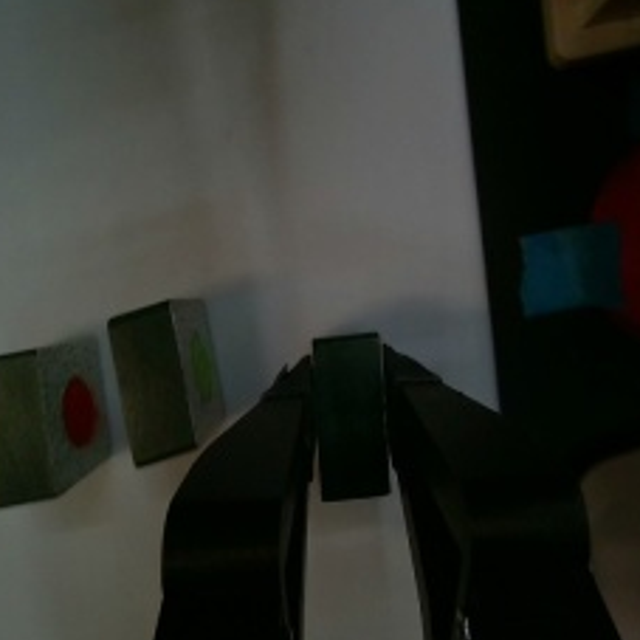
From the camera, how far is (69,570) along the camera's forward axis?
7.00 inches

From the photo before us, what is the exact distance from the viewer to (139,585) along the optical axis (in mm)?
177

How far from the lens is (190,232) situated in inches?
6.81

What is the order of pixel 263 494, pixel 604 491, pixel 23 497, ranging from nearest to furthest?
pixel 263 494, pixel 23 497, pixel 604 491

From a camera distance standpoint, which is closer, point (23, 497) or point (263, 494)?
point (263, 494)

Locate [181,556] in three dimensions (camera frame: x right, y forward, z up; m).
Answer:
(-0.022, 0.070, -0.028)

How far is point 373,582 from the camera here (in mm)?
174

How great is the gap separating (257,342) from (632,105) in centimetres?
15.5

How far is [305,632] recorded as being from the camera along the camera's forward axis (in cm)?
17.5

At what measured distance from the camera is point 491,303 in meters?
0.170

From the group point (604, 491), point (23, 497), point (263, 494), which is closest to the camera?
point (263, 494)

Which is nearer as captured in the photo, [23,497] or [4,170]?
[23,497]

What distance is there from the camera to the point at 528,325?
6.69 inches

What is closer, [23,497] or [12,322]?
[23,497]

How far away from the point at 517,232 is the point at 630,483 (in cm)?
8.5

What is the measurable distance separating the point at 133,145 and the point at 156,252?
1.28 inches

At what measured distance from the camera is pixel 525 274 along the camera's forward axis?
169 millimetres

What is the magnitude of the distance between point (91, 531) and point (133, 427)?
2.44 inches

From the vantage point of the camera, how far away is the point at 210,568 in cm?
7.0

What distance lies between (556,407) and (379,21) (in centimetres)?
13.2

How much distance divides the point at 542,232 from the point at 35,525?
0.220 metres

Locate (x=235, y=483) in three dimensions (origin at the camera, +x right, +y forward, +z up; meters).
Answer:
(-0.015, 0.079, -0.022)

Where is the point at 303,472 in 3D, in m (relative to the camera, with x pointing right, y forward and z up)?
(-0.004, 0.110, -0.028)
